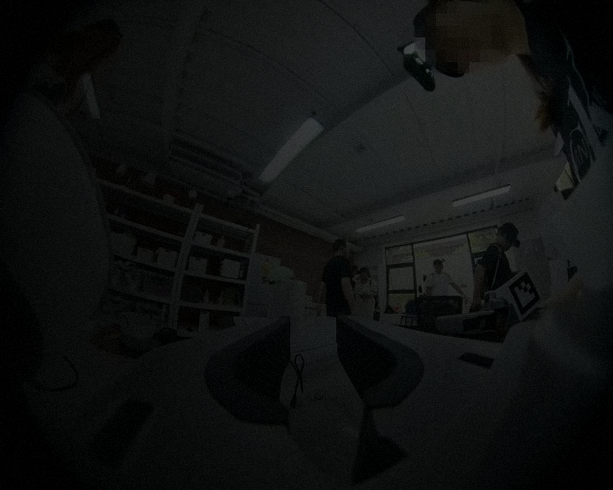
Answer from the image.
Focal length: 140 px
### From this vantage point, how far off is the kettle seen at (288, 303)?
0.48 meters

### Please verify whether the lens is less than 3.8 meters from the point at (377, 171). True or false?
true

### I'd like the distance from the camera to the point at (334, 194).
2.85 meters

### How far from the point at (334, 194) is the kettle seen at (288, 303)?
2.73 meters

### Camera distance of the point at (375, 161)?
1.90 meters

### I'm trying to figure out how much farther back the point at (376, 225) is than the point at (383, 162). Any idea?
1.20 meters

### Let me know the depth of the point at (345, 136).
1.59 meters

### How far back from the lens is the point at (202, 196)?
2.32 meters

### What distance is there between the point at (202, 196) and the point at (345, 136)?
2.66 meters

